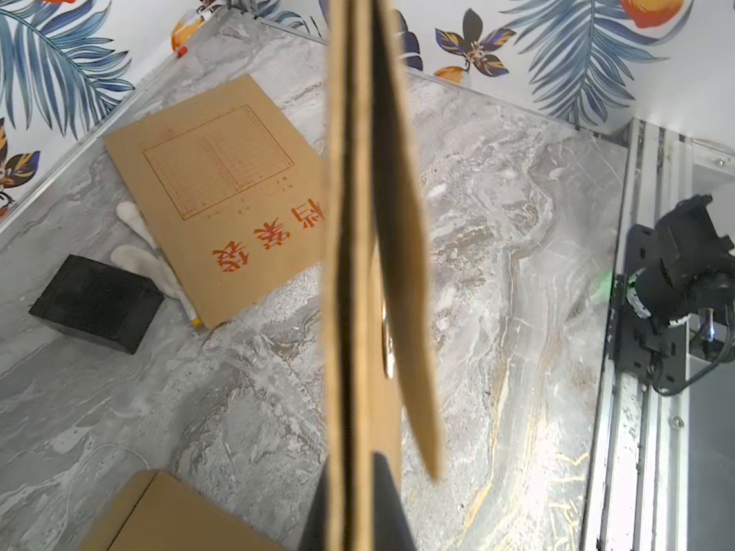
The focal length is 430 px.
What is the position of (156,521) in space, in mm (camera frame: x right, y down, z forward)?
(-190, 204, 404)

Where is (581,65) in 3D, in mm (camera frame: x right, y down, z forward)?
(330, -307, 648)

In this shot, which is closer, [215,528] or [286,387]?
[215,528]

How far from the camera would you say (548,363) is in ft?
1.65

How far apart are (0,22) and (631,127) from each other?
33.85 inches

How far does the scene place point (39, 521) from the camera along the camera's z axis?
40.0 centimetres

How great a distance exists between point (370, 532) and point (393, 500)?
0.01 metres

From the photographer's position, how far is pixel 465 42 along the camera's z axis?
69.4 centimetres

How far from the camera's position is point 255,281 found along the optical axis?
1.666 feet

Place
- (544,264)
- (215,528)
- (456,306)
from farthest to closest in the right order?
(544,264) → (456,306) → (215,528)

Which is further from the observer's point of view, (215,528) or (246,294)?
(246,294)

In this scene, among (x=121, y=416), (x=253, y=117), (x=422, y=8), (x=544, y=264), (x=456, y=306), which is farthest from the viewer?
(x=422, y=8)

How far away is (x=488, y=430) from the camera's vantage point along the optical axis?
465 millimetres

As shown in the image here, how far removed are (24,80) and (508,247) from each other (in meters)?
0.63

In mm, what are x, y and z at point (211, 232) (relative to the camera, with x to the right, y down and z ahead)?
(-195, -53, 530)

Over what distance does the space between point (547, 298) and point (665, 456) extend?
0.606 feet

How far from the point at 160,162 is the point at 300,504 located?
0.43 metres

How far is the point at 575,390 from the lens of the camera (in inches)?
19.30

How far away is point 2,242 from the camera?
1.683 ft

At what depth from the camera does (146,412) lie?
0.45 metres

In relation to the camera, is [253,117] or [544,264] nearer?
[544,264]

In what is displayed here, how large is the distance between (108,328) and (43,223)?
197 mm

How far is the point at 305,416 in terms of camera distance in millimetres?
457
